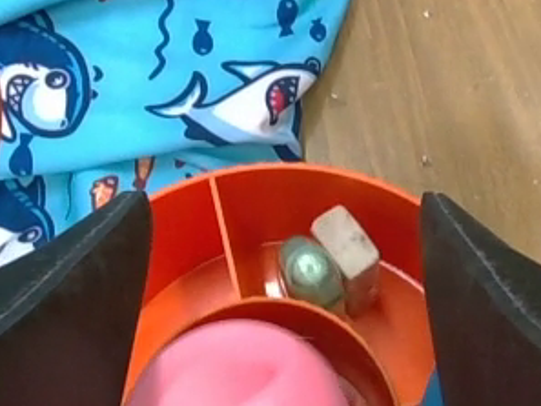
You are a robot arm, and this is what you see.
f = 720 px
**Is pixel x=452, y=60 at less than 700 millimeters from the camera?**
Yes.

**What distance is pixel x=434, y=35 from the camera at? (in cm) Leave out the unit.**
30.8

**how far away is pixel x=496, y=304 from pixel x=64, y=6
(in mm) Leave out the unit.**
253

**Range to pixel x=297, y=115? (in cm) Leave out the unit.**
29.0

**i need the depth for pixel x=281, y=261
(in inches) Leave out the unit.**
8.4

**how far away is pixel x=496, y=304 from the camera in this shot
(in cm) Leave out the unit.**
8.9

